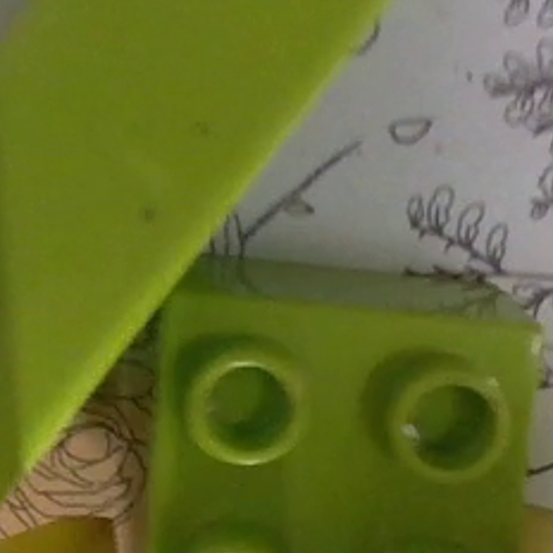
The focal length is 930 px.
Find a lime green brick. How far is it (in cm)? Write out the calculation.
Location: (327, 475)
Endpoints: (146, 519), (517, 550)
Size in pixels = sqrt((517 - 146)^2 + (550 - 519)^2) = 372 px
Real size: about 3.1 cm
Depth = focal length * real size / size in pixels = 930 * 3.1 / 372 = 7.8 cm
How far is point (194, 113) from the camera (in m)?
0.062
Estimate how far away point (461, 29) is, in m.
0.092
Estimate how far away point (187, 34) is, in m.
0.061
